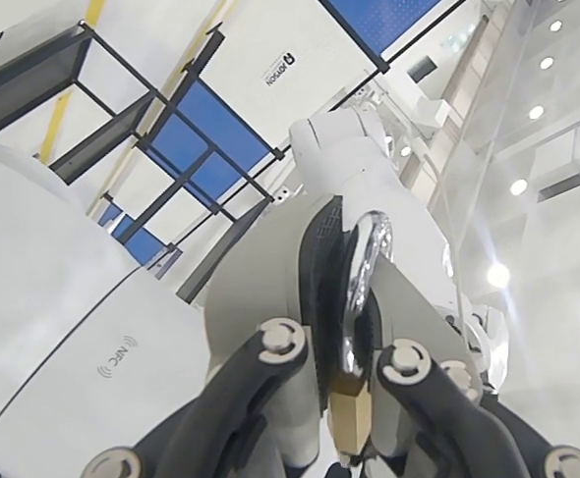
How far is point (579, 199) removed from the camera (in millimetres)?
7870

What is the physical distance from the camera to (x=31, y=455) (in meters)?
0.411

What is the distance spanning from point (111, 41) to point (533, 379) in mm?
7853

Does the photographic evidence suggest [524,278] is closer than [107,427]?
No

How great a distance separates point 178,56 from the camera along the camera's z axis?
4.198 meters

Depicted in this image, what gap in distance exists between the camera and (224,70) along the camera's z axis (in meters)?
4.613

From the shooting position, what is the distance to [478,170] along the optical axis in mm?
9436

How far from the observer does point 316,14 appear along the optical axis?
3.675 meters

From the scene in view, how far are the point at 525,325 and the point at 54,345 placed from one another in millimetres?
8773

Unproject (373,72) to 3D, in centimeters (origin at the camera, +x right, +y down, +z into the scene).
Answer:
(66.5, -134.5, 374.4)

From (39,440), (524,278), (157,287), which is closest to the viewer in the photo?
(39,440)

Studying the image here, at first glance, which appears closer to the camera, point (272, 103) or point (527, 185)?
point (272, 103)

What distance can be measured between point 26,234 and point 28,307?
0.065m

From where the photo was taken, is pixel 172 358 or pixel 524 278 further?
pixel 524 278

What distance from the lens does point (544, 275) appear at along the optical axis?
7927mm

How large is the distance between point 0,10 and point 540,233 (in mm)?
9241

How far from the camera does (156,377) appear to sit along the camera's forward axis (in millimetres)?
440

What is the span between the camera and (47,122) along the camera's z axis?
2.909 m

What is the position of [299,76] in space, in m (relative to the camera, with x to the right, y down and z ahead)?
(0.085, -1.445, 4.207)

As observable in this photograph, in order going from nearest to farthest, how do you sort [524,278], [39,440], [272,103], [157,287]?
1. [39,440]
2. [157,287]
3. [272,103]
4. [524,278]

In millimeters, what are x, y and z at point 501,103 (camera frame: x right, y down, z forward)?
(4522, -2922, 9609)

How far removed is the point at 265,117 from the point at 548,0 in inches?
343.83

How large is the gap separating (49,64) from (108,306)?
2.100 m
